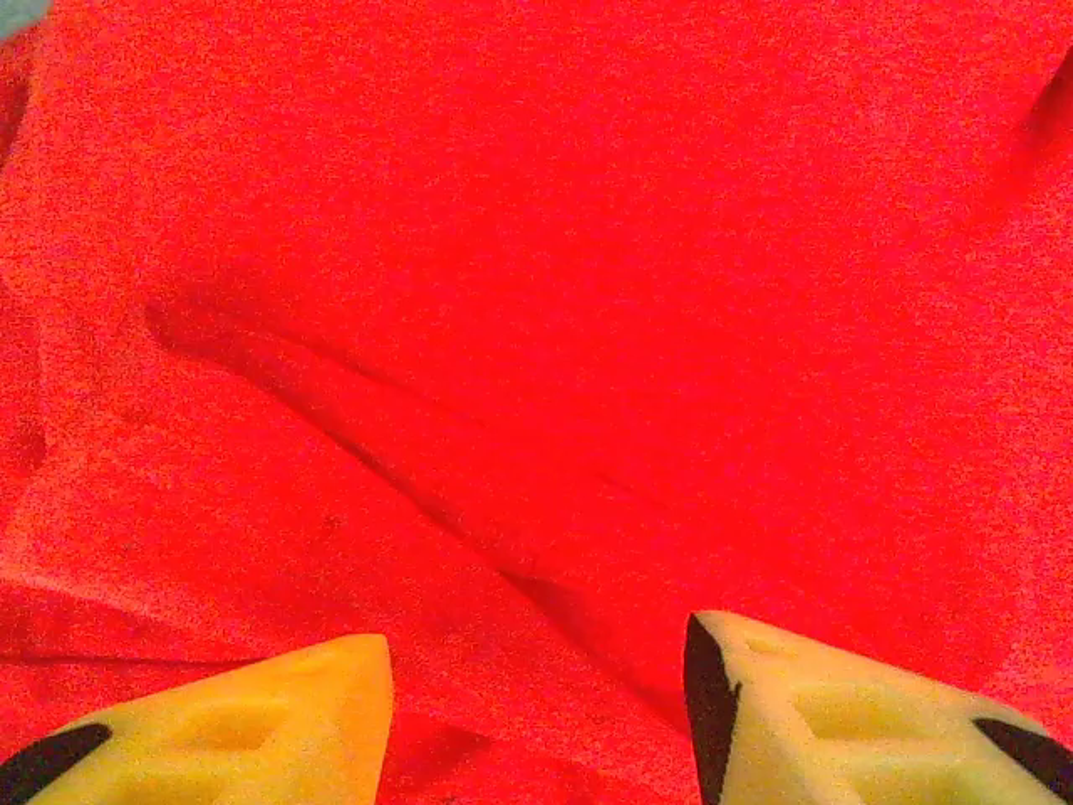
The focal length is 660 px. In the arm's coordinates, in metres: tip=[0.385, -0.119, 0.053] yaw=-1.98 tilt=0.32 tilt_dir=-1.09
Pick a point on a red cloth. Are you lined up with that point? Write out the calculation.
Red cloth: at (505, 336)
Going straight down, the gripper lands at: (504, 558)
Gap right in the image ≈ 0.001 m
Gap up in the image ≈ 0.042 m
Image right, in the arm's axes = (cos(yaw), sin(yaw)) = (cos(-1.98), sin(-1.98)) = (-0.398, -0.917)
Image up, in the arm's axes = (-sin(yaw), cos(yaw)) = (0.917, -0.398)
Move = gap right × image right + gap up × image up = 0.001 × (-0.398, -0.917) + 0.042 × (0.917, -0.398) = (0.038, -0.018) m
Goal = tip + move = (0.385, -0.119) + (0.038, -0.018) = (0.423, -0.137) m
Distance to move = √(0.038² + (-0.018)²) = 0.042 m
Lined up (within 0.02 m)? 0.042 ≥ 0.02, so no
